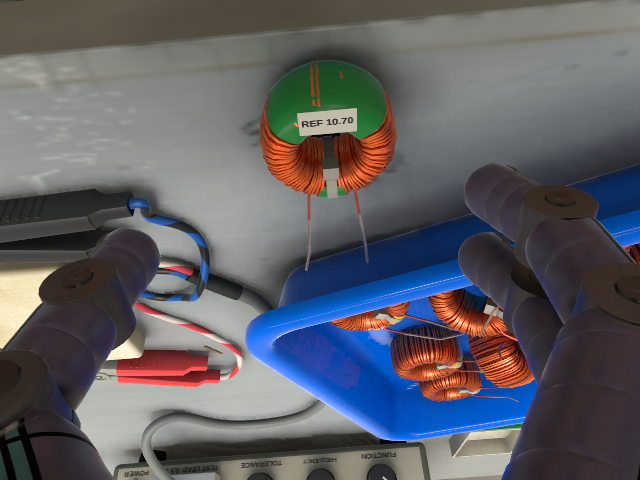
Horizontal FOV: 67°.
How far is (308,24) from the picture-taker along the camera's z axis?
11.7 centimetres

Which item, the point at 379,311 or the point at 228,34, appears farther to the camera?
the point at 379,311

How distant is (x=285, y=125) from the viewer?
11.6 cm

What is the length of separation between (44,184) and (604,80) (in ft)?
0.560

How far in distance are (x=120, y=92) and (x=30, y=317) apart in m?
0.075

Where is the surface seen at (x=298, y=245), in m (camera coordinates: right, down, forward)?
(-0.008, 0.002, 0.189)

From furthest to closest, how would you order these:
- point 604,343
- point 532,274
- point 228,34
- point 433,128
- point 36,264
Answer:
point 36,264 → point 433,128 → point 228,34 → point 532,274 → point 604,343

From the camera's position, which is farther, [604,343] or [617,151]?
[617,151]

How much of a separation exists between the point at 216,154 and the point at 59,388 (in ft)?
0.310

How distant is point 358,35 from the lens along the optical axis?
119 millimetres

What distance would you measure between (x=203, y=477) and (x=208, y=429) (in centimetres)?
3.8

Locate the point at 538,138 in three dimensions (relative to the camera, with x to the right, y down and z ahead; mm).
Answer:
(68, -32, 150)

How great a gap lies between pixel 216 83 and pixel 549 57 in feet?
0.289

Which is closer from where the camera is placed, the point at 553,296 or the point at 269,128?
the point at 553,296

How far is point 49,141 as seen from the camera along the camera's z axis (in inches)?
5.52

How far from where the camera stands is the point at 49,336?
0.068 meters

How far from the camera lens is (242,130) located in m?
0.141

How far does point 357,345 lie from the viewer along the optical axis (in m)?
0.264

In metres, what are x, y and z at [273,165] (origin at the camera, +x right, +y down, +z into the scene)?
(-0.012, -0.020, 0.127)

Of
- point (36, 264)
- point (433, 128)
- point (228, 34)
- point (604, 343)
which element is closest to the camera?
point (604, 343)

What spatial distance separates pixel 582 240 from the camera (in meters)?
0.065

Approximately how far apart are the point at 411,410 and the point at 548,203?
0.882 ft

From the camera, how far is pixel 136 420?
0.361 meters
